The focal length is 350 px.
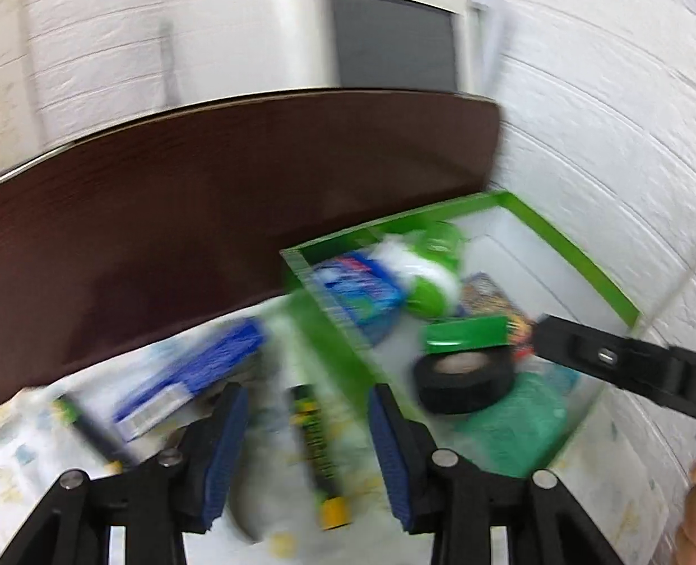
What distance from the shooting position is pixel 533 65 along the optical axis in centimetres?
26.4

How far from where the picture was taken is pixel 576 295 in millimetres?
317

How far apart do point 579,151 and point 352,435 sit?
0.332 metres

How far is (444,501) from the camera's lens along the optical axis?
0.063 meters

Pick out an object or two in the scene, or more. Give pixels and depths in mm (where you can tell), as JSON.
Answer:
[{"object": "white textured wall", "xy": [618, 124]}, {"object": "green-white bottle", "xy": [428, 269], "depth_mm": 245}, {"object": "white CRT monitor", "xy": [383, 23], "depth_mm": 217}, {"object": "green card", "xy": [467, 334], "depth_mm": 210}, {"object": "green-walled box", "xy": [333, 326], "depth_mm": 199}, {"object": "blue packet", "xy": [356, 289], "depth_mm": 226}]

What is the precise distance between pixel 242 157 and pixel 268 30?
114 millimetres

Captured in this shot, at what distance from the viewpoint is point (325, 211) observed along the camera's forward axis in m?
0.238

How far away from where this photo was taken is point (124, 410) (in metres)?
0.146

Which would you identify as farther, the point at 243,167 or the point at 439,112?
the point at 439,112

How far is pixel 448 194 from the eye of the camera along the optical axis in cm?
31.7

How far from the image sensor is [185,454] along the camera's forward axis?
2.73 inches

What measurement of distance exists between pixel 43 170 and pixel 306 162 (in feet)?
0.495

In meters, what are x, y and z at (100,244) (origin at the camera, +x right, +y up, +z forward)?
(-0.132, 0.023, 0.149)

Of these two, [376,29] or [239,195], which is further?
[376,29]

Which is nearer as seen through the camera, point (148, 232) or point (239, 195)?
point (148, 232)

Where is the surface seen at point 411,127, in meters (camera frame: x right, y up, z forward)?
(0.049, 0.114, 0.234)

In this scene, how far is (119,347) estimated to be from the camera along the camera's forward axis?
0.644ft

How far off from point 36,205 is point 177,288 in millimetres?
107
